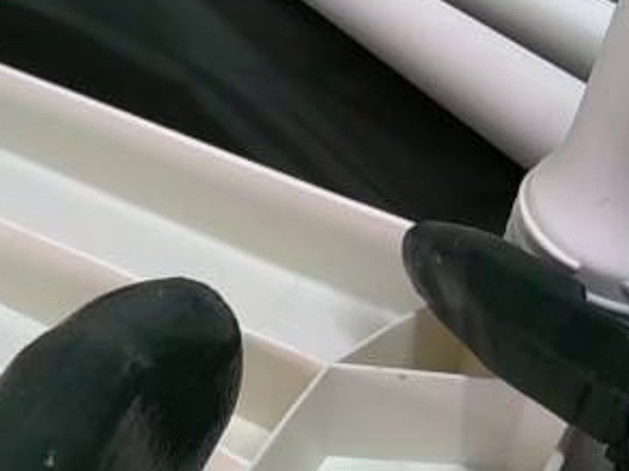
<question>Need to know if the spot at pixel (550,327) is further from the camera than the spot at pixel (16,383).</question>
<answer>yes</answer>
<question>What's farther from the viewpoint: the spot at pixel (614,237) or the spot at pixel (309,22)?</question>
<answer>the spot at pixel (309,22)</answer>
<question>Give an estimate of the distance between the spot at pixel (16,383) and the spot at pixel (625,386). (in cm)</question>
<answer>about 11.2 centimetres</answer>
